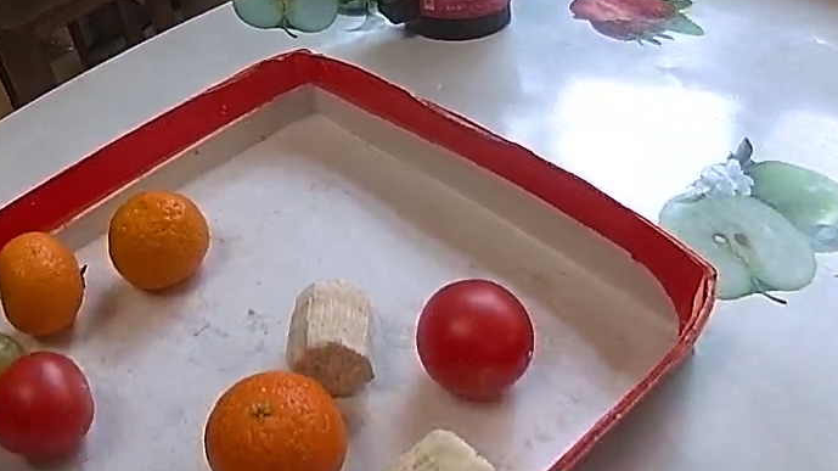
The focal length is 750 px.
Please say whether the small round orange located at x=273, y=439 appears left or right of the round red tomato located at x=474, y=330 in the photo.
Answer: left
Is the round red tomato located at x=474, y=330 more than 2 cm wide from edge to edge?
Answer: yes
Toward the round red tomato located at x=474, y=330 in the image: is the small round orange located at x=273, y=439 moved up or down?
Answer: up
